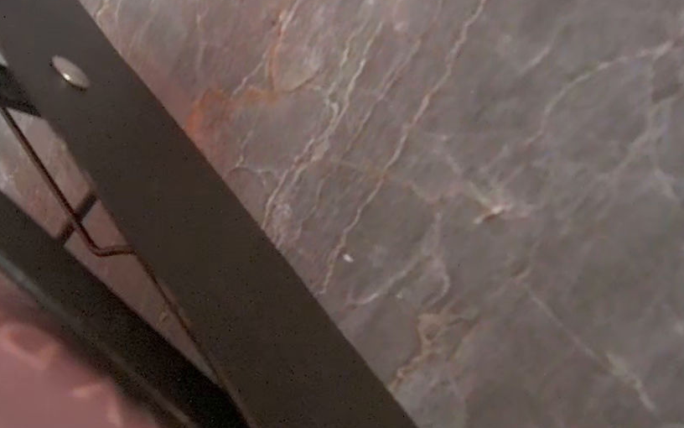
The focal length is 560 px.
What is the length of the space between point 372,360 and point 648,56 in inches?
3.12

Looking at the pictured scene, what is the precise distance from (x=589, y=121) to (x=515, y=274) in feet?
0.104

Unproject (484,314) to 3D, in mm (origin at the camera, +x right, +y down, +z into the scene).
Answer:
(30, 21, 129)

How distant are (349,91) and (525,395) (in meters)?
0.076

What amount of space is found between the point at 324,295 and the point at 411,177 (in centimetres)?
3.3

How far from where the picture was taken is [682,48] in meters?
0.123

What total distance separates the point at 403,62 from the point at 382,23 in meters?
0.011

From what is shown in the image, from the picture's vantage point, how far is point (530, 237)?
128 millimetres

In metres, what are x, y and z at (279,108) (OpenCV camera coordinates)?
(-0.017, -0.025, 0.150)

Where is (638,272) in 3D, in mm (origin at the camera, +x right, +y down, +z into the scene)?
(55, 11, 121)

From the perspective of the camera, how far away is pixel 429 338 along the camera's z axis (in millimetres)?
132

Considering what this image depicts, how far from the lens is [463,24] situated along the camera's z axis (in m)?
0.137

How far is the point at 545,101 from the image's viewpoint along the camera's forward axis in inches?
5.11

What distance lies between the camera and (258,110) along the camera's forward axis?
0.498 ft

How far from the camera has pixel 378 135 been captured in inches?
5.54

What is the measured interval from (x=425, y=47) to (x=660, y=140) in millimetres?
50

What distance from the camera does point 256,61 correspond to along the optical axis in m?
0.154

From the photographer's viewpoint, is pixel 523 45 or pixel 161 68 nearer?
pixel 523 45

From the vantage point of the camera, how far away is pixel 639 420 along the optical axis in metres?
0.118

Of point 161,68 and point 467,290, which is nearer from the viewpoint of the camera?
point 467,290
